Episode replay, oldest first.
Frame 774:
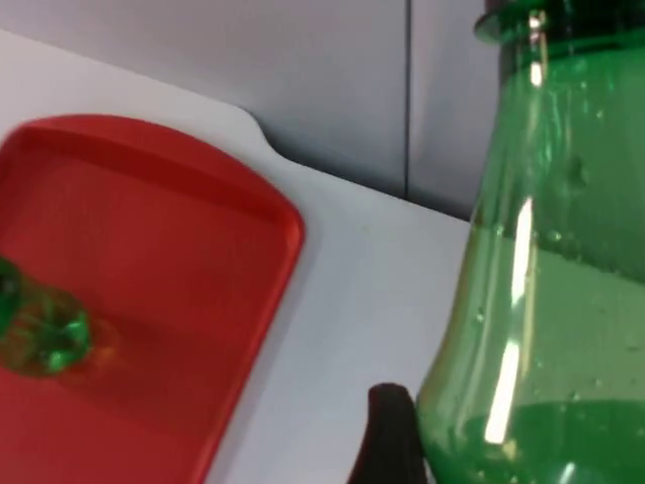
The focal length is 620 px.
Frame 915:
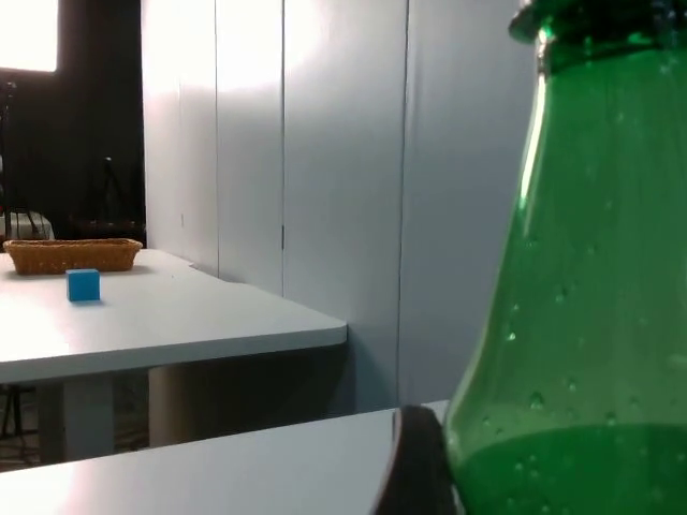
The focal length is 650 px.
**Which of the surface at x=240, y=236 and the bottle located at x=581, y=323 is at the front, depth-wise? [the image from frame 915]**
bottle located at x=581, y=323

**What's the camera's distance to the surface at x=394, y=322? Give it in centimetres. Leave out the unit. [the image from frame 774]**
42.1

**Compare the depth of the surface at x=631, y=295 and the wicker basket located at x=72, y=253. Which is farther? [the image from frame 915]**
wicker basket located at x=72, y=253

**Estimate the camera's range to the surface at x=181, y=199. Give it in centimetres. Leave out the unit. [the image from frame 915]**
175.0

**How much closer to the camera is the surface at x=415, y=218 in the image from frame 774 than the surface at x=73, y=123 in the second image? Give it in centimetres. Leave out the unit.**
319.7

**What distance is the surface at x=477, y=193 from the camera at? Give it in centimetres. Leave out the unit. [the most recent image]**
66.4

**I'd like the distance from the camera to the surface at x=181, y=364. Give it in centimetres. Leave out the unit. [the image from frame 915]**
83.1

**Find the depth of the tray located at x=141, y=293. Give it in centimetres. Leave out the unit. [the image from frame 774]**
44.9

